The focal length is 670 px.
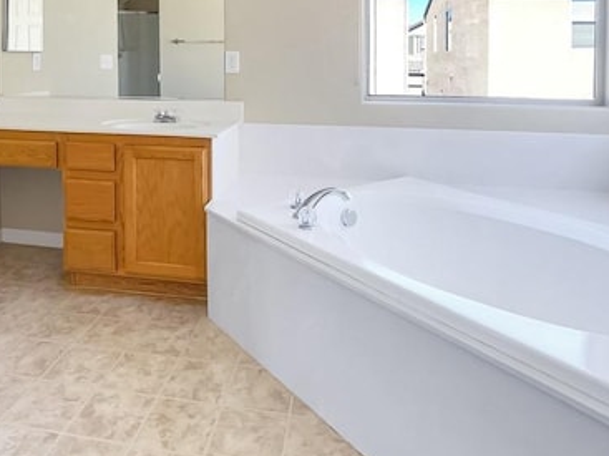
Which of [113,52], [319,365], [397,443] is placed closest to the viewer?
[397,443]

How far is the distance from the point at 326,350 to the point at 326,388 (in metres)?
0.12

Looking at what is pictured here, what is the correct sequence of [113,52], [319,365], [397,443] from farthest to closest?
1. [113,52]
2. [319,365]
3. [397,443]

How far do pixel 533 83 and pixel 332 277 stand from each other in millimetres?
1975

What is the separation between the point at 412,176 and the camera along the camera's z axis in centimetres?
347

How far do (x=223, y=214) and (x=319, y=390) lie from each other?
3.12ft

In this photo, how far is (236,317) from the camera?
2725 mm

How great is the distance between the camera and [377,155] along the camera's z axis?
350 centimetres

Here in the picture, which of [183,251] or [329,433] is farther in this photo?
[183,251]

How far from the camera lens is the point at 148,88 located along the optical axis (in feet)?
11.9

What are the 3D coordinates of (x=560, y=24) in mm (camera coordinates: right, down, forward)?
(1262, -1018, 3427)

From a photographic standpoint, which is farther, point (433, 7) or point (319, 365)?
point (433, 7)

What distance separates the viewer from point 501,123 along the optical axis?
3.41 m

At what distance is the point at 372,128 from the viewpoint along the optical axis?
3.49 m

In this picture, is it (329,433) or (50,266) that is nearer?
(329,433)

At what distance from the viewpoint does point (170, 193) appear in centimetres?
304

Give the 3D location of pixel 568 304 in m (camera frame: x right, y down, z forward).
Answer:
(0.92, 0.26, 2.44)

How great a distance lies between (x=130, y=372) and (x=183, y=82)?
1.76 m

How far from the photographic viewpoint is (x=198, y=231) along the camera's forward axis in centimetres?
302

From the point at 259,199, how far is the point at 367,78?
3.32 feet

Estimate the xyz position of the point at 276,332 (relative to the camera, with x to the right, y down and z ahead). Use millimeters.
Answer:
(-105, 376, 2420)

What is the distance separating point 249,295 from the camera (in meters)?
2.61

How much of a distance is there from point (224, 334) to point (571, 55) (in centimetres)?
221
